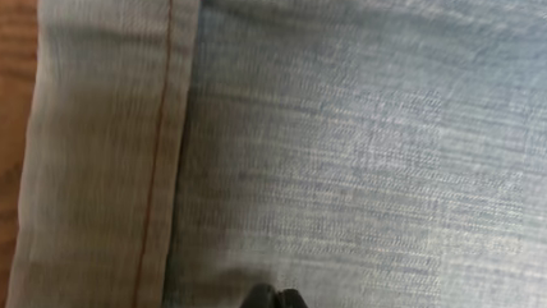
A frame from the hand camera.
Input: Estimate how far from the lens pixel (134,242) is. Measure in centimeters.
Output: Close to 11.8 centimeters.
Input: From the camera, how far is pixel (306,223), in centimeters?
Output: Approximately 12.1 centimeters.
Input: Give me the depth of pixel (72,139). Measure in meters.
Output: 0.115 meters.
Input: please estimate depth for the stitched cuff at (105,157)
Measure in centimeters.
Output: Its depth is about 11.6 centimeters.
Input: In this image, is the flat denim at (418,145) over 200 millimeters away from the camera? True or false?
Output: false
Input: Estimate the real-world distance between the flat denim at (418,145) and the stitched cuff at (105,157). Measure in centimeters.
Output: My estimate is 8.9 centimeters.
